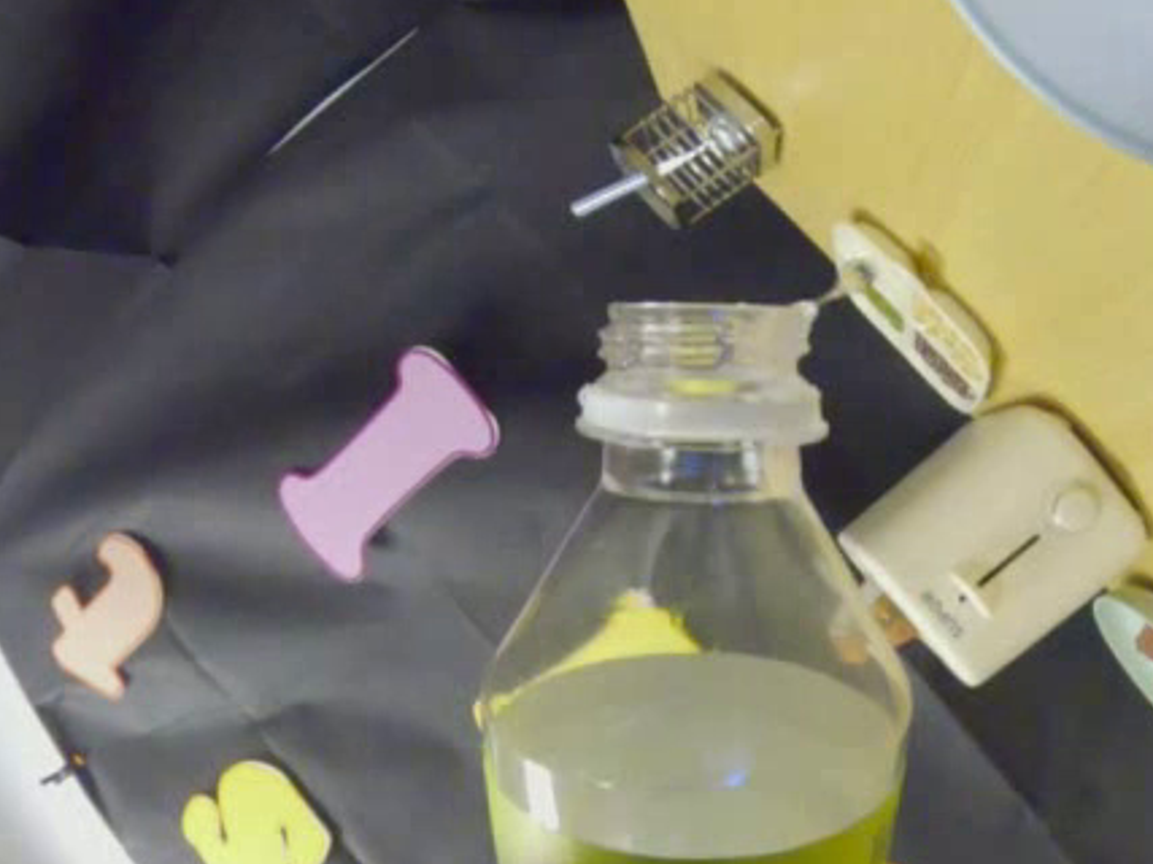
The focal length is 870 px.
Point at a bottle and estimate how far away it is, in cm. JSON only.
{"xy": [700, 689], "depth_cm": 10.5}
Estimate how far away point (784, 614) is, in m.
0.109
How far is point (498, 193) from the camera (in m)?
0.863
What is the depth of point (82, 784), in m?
1.103
